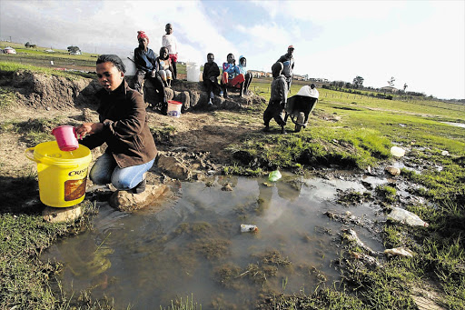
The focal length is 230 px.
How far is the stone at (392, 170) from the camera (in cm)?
535.2
